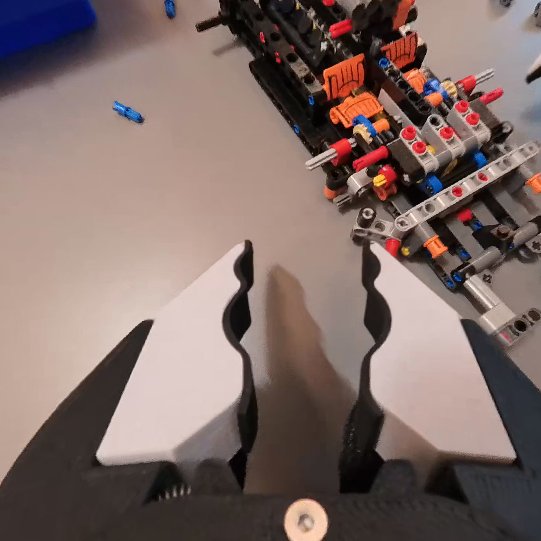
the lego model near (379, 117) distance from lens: 18 cm
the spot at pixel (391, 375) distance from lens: 7 cm
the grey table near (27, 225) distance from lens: 19 cm
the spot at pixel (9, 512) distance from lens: 6 cm
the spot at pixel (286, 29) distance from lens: 19 cm
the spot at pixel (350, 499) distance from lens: 5 cm
